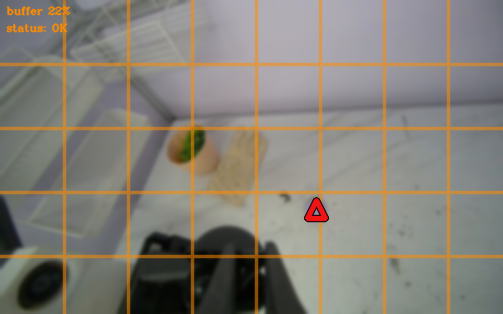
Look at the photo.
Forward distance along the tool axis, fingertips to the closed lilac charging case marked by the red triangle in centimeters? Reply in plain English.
The forward offset of the closed lilac charging case marked by the red triangle from the gripper's fingertips along the approach axis is 27.5 cm.

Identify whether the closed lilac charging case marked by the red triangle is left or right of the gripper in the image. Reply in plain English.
To bring the tool in line with the closed lilac charging case marked by the red triangle, nudge it right.

